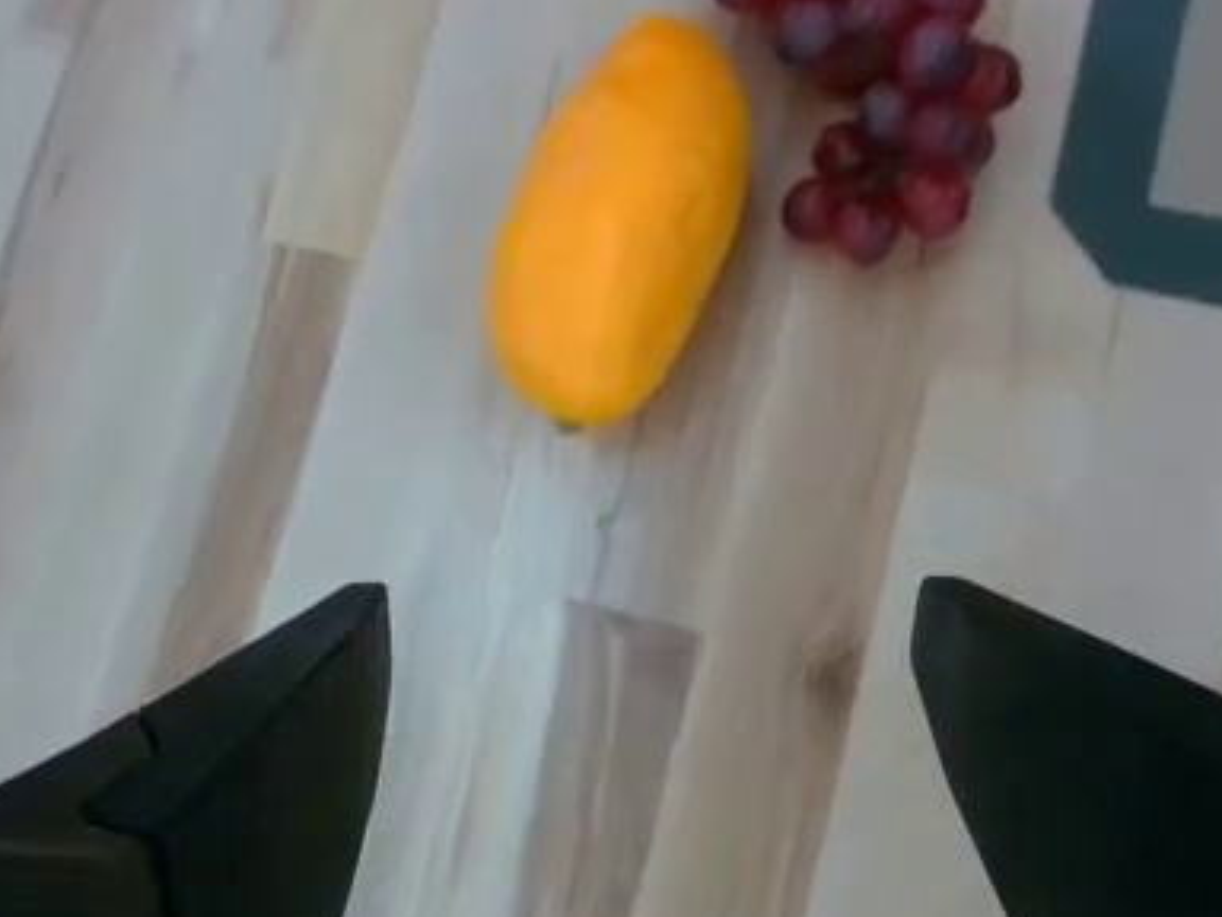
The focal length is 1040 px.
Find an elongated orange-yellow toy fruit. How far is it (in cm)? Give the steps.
Pixel: (628, 202)
Edge pixels: (539, 406), (706, 31)
Size in pixels = √((706 − 539)² + (406 − 31)²) = 411 px
Physical size ≈ 11.0 cm
Depth = focal length × physical size ÷ size in pixels = 1040 × 11.0 ÷ 411 = 27.8 cm
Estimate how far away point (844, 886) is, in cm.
27.0
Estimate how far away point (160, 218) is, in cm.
34.4
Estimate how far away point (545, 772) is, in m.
0.290
